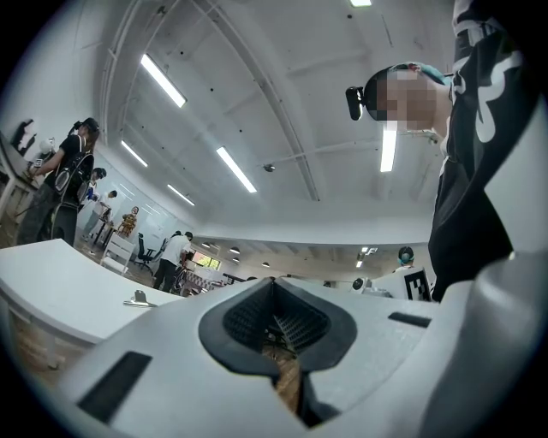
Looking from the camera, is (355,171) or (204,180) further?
(204,180)

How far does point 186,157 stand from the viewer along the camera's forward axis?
337.6cm

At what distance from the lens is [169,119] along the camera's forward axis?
2250 mm

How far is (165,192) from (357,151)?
617.3cm

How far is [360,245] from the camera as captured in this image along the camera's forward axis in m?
2.38

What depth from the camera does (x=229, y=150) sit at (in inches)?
113.30

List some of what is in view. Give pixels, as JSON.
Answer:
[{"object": "tabletop", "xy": [51, 275]}, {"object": "clip", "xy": [138, 300]}]

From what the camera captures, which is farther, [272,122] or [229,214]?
[229,214]

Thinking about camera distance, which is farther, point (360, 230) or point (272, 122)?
point (360, 230)

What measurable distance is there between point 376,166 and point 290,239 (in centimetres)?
249.3

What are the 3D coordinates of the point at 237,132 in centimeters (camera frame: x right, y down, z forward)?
(-77.2, -183.6, 241.8)

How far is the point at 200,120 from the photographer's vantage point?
2256 millimetres

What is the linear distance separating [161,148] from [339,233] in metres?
5.79

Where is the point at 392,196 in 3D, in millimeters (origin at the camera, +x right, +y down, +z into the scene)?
(2785, -503, 2379)

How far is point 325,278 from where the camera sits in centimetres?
525.2

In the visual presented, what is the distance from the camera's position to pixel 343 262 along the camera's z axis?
5.38 metres

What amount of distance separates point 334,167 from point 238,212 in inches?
131.43

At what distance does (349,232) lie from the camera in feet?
8.37
